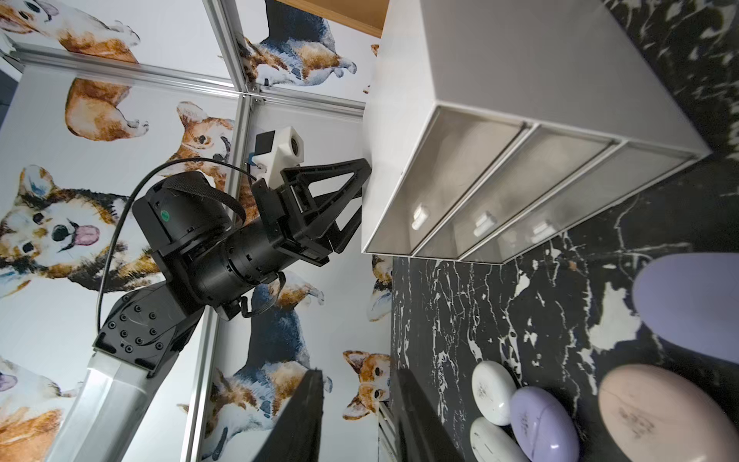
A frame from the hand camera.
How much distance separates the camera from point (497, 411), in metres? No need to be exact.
0.23m

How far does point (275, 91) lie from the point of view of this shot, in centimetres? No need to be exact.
73cm

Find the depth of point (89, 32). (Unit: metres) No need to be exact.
0.59m

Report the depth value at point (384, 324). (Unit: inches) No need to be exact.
27in

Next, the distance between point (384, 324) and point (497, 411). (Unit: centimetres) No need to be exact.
47cm

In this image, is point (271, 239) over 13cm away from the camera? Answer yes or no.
yes

